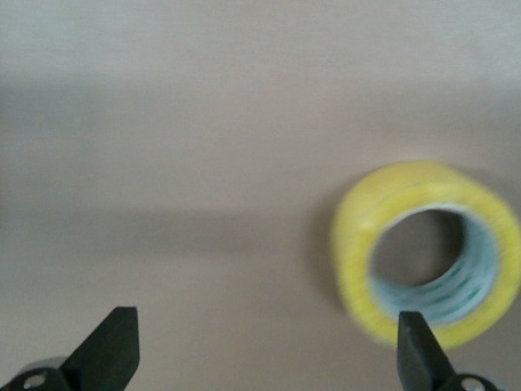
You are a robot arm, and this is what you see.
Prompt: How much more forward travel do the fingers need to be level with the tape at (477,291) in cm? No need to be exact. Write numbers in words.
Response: Ten centimetres.

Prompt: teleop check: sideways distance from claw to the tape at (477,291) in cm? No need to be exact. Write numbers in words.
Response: Twelve centimetres to the right.

